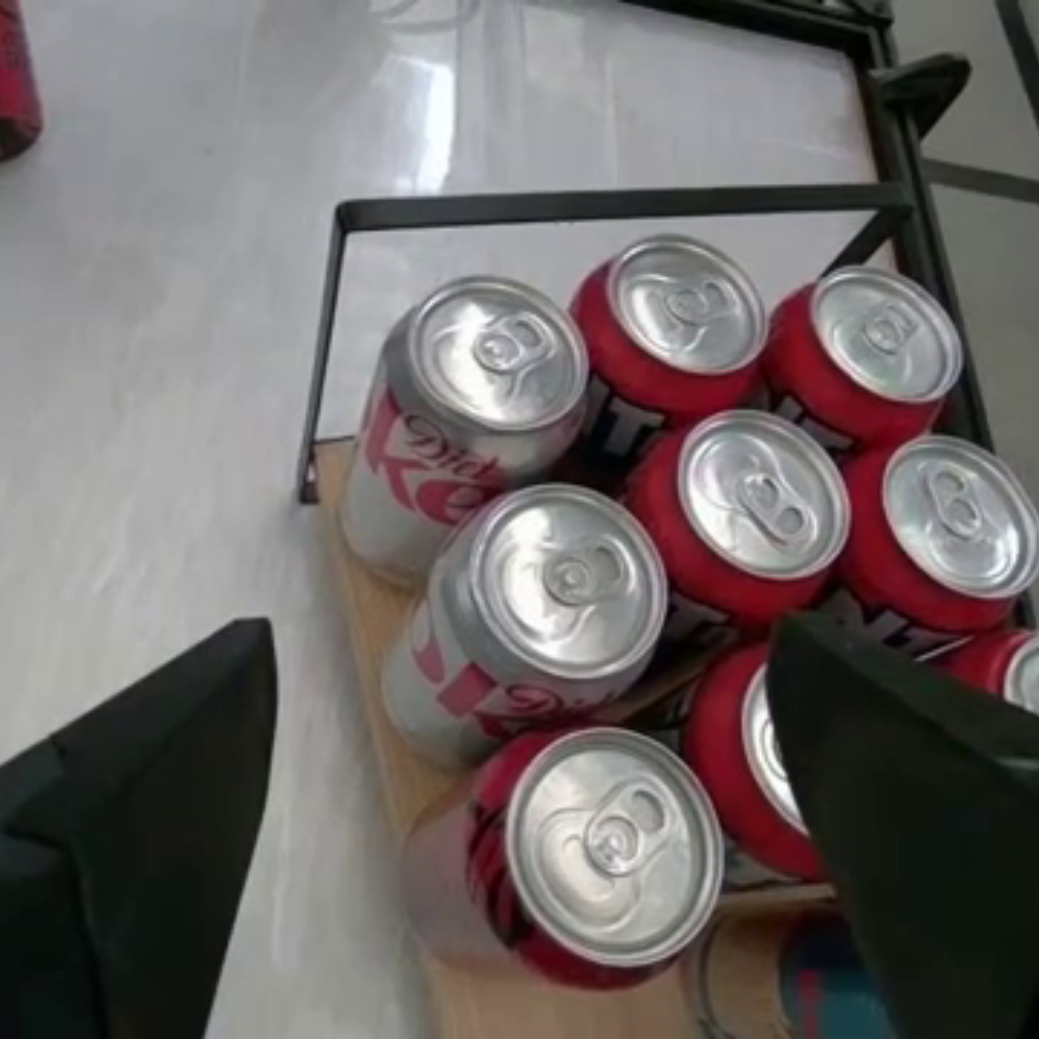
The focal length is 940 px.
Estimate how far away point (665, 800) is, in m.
0.23
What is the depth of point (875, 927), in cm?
8.7
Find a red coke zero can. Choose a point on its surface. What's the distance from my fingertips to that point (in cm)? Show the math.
Where the fingertips would meet: at (525, 682), depth ≈ 10.9 cm
Red coke zero can: at (861, 356), depth ≈ 30.2 cm
Forward = object depth - fingertip depth = 30.2 - 10.9 = 19.3 cm
Right of the fingertips ≈ 12.7 cm
Down from the fingertips ≈ -7.2 cm
Total distance = sqrt(forward^2 + right^2 + down^2) = sqrt(19.3^2 + 12.7^2 + (-7.2)^2) = 24.2 cm
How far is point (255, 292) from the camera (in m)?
0.48
